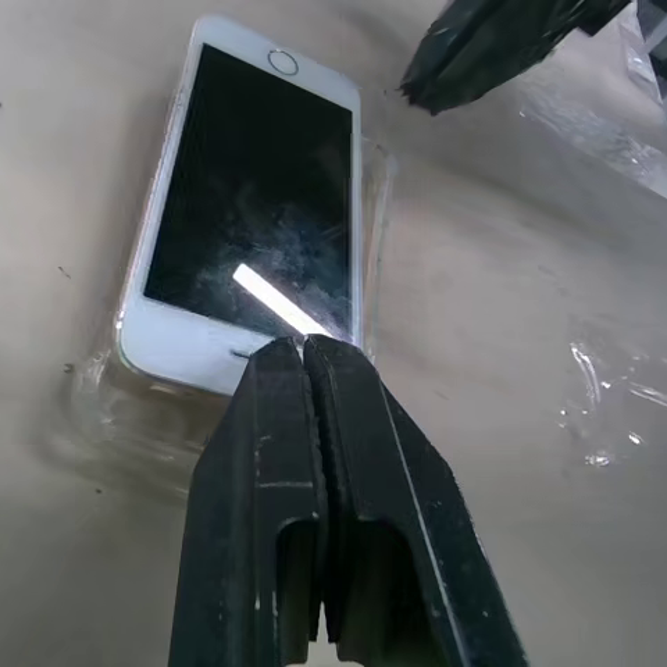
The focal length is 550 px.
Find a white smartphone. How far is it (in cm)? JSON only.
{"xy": [248, 256], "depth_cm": 11.8}
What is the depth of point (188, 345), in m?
0.104
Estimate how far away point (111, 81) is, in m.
0.151
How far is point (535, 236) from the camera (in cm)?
18.8
